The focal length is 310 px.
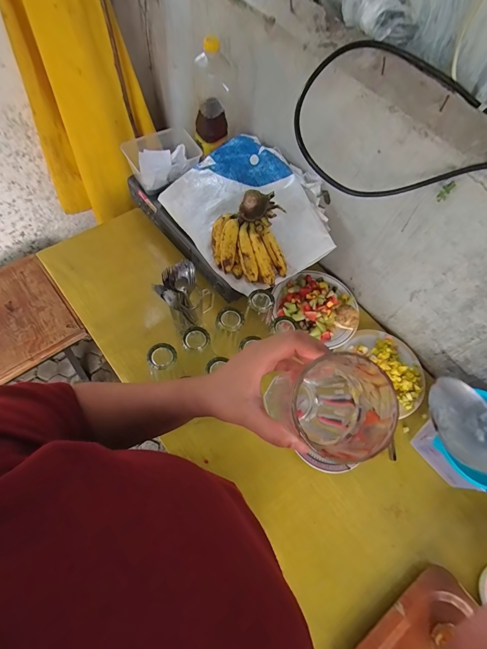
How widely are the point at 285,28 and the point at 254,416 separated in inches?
28.71

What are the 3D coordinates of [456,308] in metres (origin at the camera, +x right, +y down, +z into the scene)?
(0.423, -0.025, 0.647)

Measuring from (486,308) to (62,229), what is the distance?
137.9 centimetres

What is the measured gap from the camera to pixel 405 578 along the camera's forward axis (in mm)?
558

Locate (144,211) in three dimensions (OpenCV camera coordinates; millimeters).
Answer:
(-273, -298, 869)

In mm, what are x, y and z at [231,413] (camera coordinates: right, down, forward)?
(-12, 86, 281)

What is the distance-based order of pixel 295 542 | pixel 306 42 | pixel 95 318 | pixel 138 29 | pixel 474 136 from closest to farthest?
pixel 474 136 < pixel 295 542 < pixel 306 42 < pixel 95 318 < pixel 138 29

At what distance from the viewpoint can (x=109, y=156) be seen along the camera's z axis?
3.376 ft

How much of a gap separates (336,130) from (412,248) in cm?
28.1

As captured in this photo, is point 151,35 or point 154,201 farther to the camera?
point 151,35

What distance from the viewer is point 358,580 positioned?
1.792 feet

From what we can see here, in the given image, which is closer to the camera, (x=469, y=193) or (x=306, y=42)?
(x=469, y=193)

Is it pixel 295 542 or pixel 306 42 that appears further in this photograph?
pixel 306 42

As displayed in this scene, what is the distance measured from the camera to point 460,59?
540 mm

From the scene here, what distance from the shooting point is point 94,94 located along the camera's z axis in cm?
87.5

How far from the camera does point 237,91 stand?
0.80 meters

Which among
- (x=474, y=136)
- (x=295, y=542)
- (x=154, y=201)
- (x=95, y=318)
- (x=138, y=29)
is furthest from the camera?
(x=138, y=29)

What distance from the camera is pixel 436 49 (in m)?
0.56

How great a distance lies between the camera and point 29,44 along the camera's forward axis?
0.74 meters

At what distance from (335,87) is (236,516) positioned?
2.332 ft

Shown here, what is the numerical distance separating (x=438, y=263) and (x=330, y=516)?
0.54 meters

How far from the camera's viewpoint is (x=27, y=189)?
41.43 inches

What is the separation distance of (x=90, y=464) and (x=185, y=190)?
0.70 metres
